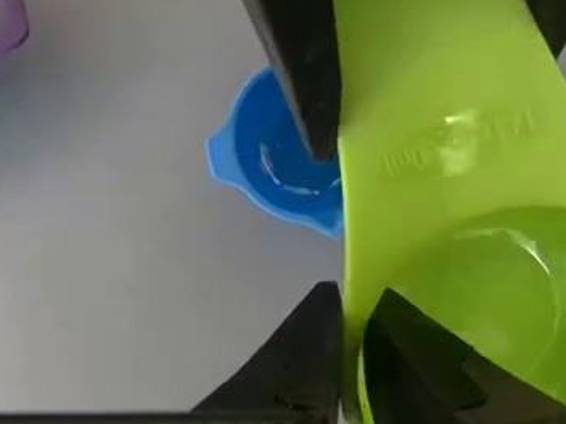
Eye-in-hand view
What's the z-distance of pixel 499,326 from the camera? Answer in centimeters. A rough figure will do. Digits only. 10
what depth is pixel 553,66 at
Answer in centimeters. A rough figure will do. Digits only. 8
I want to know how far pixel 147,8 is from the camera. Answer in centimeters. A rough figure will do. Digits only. 22
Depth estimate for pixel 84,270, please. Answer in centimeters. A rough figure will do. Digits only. 22
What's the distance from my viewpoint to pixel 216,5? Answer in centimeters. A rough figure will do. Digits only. 21
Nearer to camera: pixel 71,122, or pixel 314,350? pixel 314,350
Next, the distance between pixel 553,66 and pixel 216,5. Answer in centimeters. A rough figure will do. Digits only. 16
